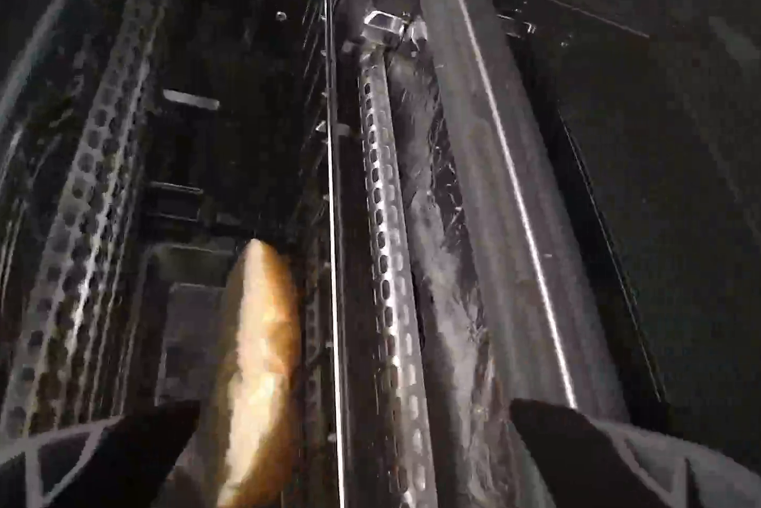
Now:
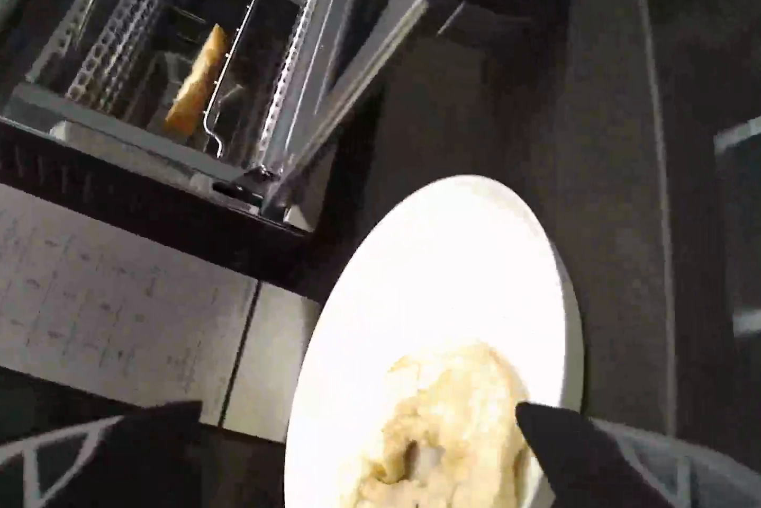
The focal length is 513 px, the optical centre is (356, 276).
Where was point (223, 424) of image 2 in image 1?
out of view
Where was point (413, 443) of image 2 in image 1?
out of view
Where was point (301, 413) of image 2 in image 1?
out of view
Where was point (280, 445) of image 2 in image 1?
out of view
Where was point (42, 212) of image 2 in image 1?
out of view
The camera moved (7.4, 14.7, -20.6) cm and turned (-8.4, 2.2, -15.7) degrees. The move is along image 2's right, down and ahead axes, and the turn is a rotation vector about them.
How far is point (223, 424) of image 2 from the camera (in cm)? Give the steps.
Same point in image 1: out of view, so can't triangulate
Depth ≈ 26.4 cm
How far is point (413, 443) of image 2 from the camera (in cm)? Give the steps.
Same point in image 1: out of view, so can't triangulate
Depth ≈ 19.2 cm
